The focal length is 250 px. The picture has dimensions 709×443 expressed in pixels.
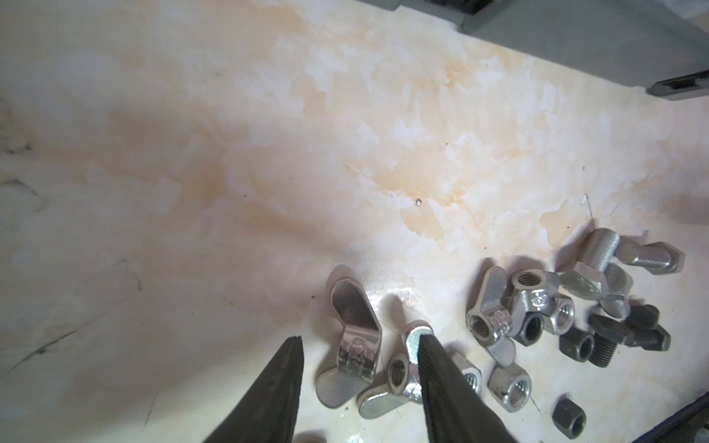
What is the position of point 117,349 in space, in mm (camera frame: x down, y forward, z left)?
(45, 86, 84)

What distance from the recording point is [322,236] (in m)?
0.109

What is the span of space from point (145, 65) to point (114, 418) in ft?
0.378

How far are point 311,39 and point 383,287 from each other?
0.351 ft

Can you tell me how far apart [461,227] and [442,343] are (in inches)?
2.54

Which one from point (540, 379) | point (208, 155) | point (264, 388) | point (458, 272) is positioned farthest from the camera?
point (540, 379)

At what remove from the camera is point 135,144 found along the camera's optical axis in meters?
0.082

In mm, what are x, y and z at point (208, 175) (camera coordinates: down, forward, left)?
(-12, 91, 54)

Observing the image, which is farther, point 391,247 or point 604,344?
point 604,344

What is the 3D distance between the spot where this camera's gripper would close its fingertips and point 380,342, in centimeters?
1.8

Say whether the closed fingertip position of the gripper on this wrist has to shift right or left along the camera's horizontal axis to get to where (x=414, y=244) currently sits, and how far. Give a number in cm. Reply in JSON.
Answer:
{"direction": "right", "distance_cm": 3.0}

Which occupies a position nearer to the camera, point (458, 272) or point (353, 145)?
point (353, 145)

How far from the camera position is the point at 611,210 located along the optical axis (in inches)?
7.66

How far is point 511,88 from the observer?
0.462 feet

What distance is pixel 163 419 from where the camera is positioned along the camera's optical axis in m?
0.094

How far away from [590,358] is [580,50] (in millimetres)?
212

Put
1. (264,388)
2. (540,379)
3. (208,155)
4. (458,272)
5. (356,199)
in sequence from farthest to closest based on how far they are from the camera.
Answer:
(540,379), (458,272), (356,199), (208,155), (264,388)

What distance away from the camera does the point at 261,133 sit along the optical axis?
9.6 cm

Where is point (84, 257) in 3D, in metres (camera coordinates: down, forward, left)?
(0.014, 0.080, 0.089)

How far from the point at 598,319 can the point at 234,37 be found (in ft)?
0.957

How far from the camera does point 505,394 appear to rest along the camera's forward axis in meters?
0.154

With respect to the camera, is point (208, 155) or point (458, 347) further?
point (458, 347)

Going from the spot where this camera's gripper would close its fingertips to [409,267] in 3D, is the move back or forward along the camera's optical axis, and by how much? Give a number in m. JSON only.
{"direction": "forward", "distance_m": 0.035}

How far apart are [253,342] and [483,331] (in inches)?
4.86

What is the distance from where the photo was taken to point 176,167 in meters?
0.087

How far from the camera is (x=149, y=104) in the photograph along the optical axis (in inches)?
3.23

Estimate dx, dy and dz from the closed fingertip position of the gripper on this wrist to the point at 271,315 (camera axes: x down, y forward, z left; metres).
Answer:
(-0.009, 0.011, 0.035)
